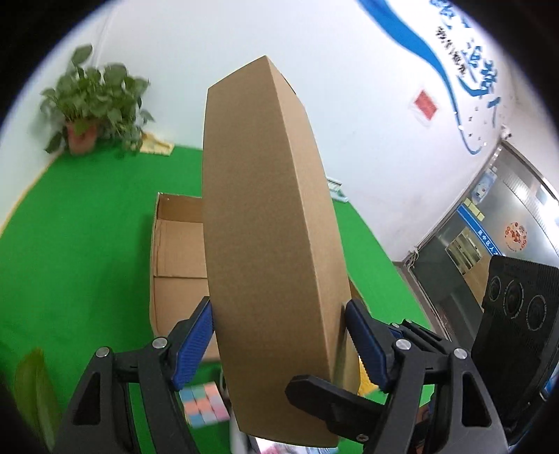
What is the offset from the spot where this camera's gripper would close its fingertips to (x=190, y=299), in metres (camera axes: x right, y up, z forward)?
(-0.168, -0.077, 0.237)

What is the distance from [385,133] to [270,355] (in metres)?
1.252

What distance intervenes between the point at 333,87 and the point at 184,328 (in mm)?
1012

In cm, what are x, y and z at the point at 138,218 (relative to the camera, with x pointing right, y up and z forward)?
(-34.5, 5.1, 44.1)

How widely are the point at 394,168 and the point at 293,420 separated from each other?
144.5cm

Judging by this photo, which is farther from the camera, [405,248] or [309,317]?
[405,248]

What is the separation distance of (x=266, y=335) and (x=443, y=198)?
221.9 centimetres

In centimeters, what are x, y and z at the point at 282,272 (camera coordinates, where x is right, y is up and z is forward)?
(0.1, -1.4, 9.4)

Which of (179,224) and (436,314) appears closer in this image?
(179,224)

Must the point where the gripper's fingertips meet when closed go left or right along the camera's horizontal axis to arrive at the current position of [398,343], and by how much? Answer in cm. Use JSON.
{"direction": "right", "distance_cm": 5.3}

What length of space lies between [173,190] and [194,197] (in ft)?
0.567

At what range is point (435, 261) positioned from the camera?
1994 mm

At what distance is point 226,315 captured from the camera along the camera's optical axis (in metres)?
0.102

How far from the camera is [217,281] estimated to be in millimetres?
107

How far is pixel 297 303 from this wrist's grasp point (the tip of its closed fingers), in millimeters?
43

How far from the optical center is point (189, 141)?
0.783 metres

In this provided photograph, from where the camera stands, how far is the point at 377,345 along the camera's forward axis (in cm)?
7.7

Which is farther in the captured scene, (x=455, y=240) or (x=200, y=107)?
(x=455, y=240)

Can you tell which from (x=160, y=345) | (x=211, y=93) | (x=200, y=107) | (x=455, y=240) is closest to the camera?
(x=160, y=345)

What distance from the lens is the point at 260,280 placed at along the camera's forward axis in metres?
0.097

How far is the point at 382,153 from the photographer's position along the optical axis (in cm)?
109.2

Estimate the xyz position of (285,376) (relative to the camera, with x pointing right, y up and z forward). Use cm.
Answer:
(0.2, -6.4, 8.5)

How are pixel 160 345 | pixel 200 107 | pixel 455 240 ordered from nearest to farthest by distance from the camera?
pixel 160 345
pixel 200 107
pixel 455 240

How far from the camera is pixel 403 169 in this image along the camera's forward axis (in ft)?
4.018

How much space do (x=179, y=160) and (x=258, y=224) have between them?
749 mm

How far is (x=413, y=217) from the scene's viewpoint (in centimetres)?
167.8

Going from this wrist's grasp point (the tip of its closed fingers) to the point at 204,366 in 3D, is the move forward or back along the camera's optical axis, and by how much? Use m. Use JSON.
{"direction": "forward", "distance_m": 0.164}
